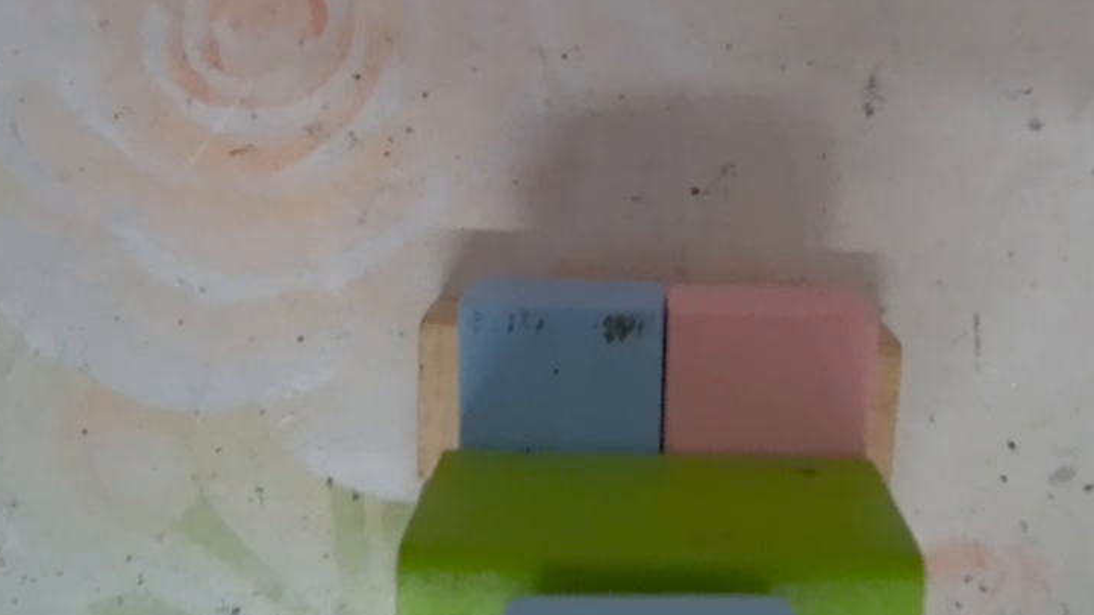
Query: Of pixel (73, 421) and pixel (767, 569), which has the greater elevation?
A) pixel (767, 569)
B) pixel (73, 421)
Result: A
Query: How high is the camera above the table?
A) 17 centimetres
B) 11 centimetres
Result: A
